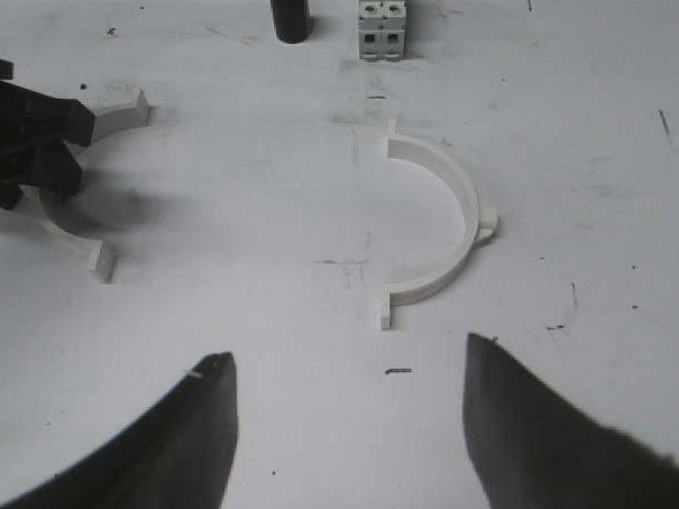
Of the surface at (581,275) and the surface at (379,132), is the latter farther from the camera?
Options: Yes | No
Yes

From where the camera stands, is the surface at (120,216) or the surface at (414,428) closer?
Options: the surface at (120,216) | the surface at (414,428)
the surface at (414,428)

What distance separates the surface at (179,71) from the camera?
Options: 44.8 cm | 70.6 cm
44.8 cm

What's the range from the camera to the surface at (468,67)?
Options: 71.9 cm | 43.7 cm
43.7 cm

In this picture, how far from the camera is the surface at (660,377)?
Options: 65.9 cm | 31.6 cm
31.6 cm

